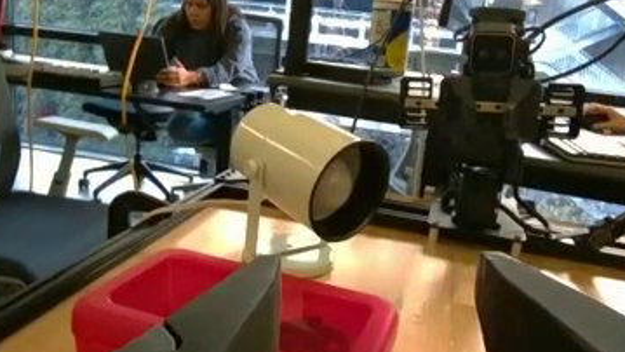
Can you tell how far point (136, 298) is from the camera (centimeters)?

Point (136, 298) has a depth from the camera of 44.0 cm.

how far apart point (270, 305) and point (577, 203)
[centimeters]

Straight-line distance, point (270, 305) to point (577, 203): 100.7 cm.

Tell me how far it is between point (509, 337) and point (136, 298). [centimeters]

Measured point to point, point (509, 337) and point (136, 298) are 39.6 cm apart.

Please identify which of point (401, 333) and point (577, 203) is nearest the camera.

Weighing point (401, 333) against point (577, 203) for camera distance, the nearer is point (401, 333).

